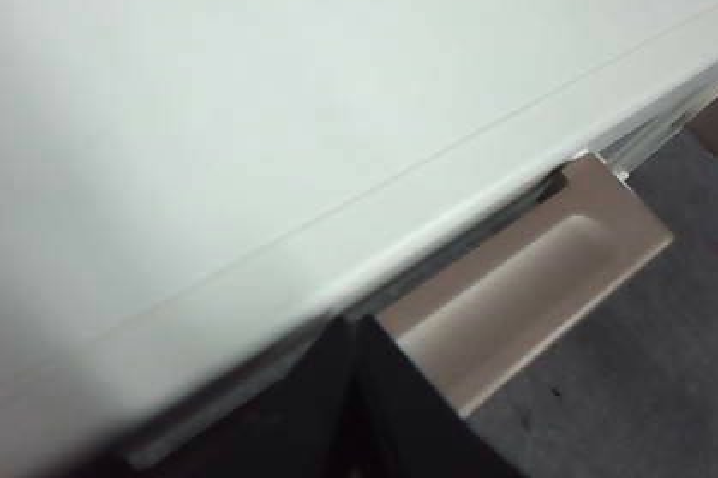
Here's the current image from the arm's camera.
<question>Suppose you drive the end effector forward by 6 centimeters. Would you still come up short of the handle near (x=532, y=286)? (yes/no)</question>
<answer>No</answer>
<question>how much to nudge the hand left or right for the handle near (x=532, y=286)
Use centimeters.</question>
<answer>Right by 3.3 centimeters</answer>
